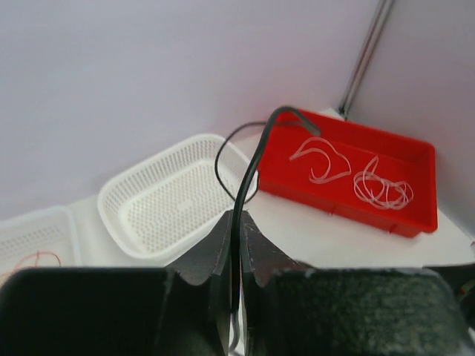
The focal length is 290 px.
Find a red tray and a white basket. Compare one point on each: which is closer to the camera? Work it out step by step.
Red tray: at (406, 159), depth ≈ 83.7 cm
White basket: at (162, 204), depth ≈ 74.3 cm
Comparison: 74.3 < 83.7
Closer to the camera: white basket
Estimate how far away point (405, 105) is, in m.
0.825
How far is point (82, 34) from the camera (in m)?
0.479
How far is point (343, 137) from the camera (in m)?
0.868
